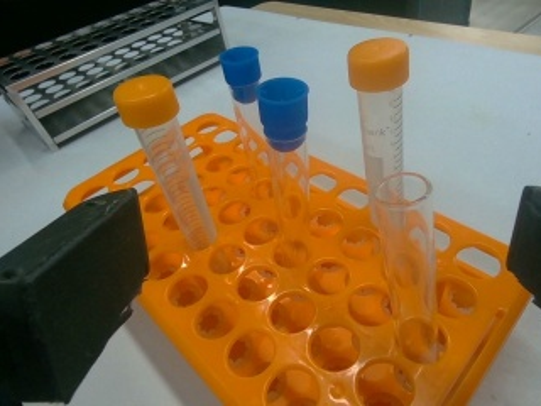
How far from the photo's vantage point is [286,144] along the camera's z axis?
4.74 inches

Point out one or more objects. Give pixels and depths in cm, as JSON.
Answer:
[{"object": "metal rack", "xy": [102, 58], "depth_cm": 42.5}]

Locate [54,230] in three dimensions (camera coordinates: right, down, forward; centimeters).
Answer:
(-4.0, 0.5, 7.1)

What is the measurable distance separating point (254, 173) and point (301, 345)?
10.9 centimetres

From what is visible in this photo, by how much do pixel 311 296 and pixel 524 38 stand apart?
47.0 cm

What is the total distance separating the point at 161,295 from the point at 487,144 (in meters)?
0.254

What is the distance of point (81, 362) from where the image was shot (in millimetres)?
66

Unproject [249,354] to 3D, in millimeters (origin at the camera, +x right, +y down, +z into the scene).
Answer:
(-8, 60, 146)

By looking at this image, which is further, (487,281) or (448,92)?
(448,92)

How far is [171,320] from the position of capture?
15.7cm

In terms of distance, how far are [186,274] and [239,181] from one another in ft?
0.240

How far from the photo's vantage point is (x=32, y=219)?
1.043ft

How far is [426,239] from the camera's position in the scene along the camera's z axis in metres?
0.096

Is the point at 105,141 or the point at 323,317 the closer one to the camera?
the point at 323,317

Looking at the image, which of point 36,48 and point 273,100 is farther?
point 36,48

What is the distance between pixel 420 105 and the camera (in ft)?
1.073

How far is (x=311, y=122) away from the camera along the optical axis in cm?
34.2

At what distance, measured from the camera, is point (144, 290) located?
172 mm
